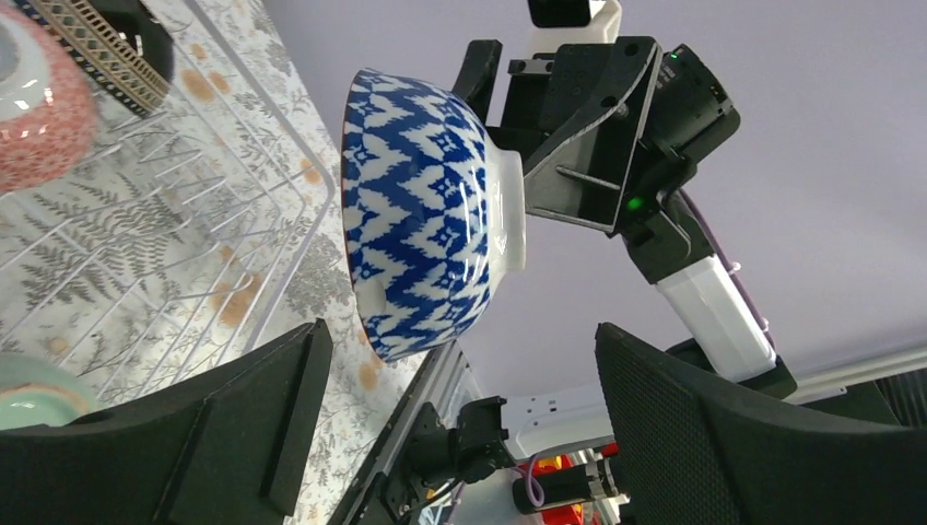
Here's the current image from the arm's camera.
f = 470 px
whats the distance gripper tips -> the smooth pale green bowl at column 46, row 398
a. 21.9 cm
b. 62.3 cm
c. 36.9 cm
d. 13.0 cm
a
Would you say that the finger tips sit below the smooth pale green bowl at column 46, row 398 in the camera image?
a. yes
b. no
b
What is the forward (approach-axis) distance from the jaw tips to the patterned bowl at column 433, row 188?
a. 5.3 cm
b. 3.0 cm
b
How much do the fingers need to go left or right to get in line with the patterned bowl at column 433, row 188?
0.8 cm left
